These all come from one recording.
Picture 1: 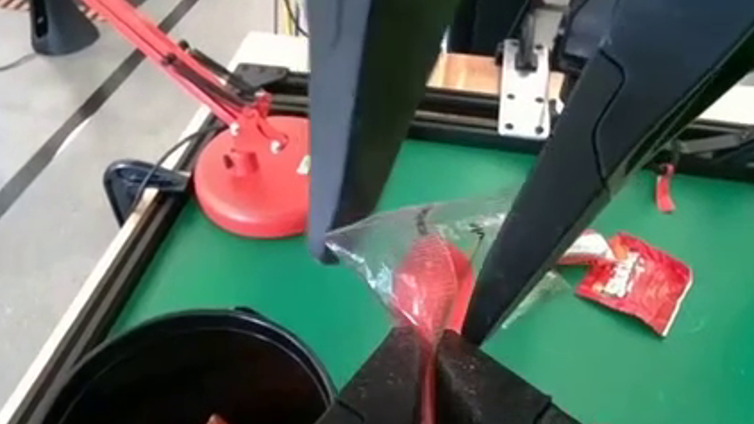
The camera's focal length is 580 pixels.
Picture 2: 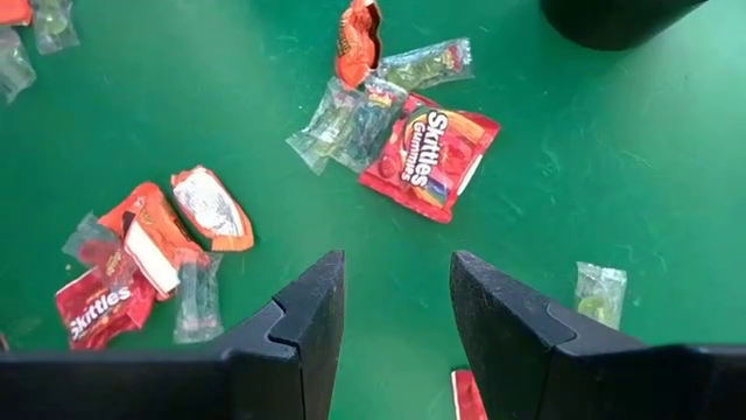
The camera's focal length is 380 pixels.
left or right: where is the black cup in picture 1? left
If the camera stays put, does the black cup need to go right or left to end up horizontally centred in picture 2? left
